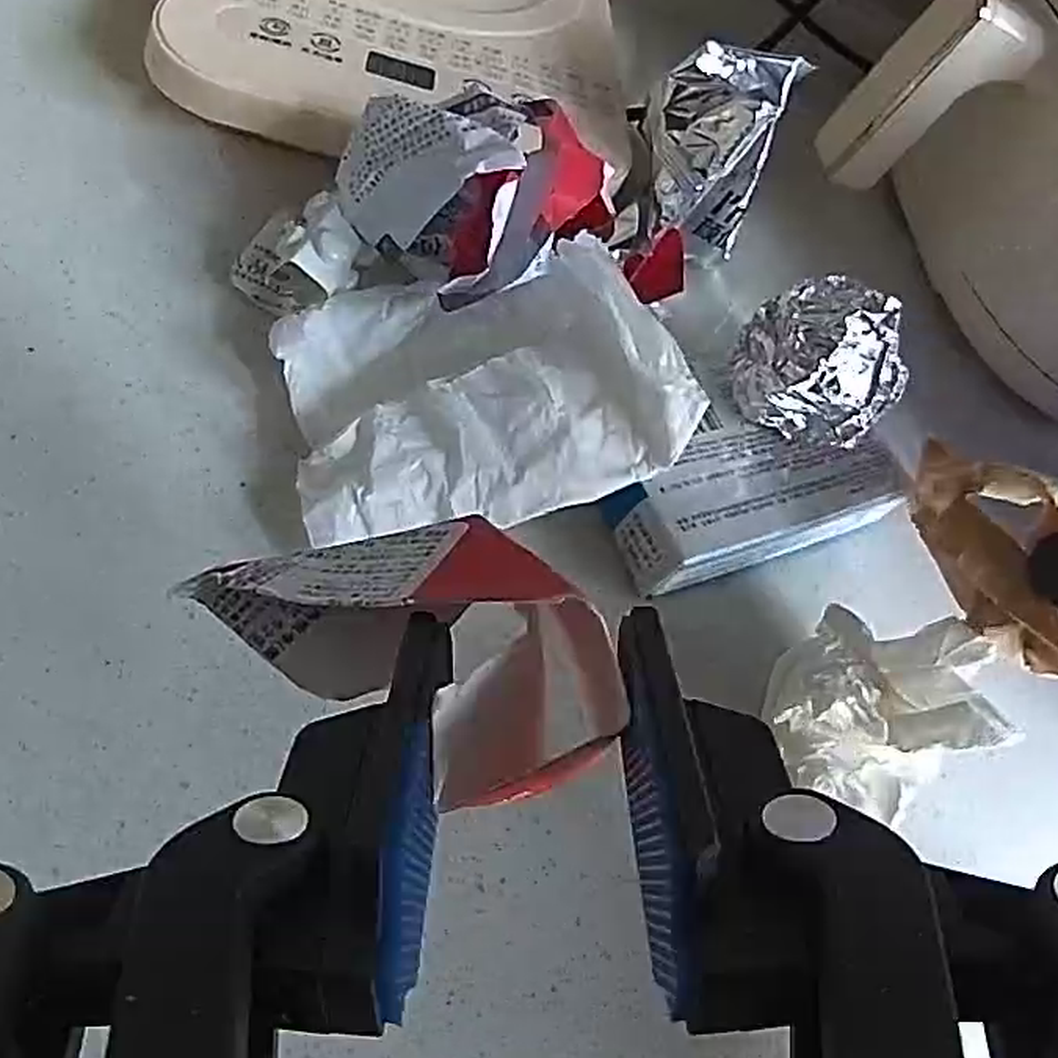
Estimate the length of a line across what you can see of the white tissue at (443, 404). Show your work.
Actual size: about 9.8 cm
Edge pixels: (306, 438), (678, 347)
Apparent size = sqrt((678 - 306)^2 + (438 - 347)^2) = 383 px
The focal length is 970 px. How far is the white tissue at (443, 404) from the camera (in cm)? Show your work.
Depth = focal length * actual size / apparent size = 970 * 9.8 / 383 = 24.8 cm
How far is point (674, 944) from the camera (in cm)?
6.8
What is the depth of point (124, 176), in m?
0.270
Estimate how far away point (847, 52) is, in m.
0.485
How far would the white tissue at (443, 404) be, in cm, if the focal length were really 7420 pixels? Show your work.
Depth = focal length * actual size / apparent size = 7420 * 9.8 / 383 = 189.9 cm
